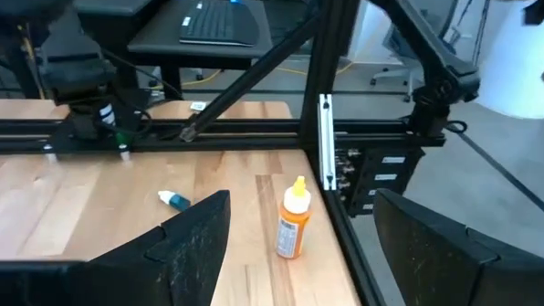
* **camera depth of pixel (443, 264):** 7 centimeters
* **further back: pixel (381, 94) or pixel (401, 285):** Pixel (381, 94)
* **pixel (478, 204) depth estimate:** 159 centimeters
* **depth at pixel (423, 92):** 55 centimeters
